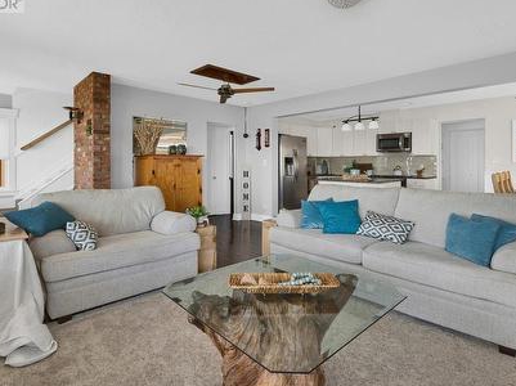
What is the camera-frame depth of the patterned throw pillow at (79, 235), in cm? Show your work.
Edges: (66, 234), (97, 234)
Physical size parallel to the image plane ≈ 27.2 cm
Size in the image = 97 - 66 = 31 px
Focal length ≈ 300 px
Distance = focal length · physical size / size in the image = 300 · 27.2 / 31 = 263.2 cm
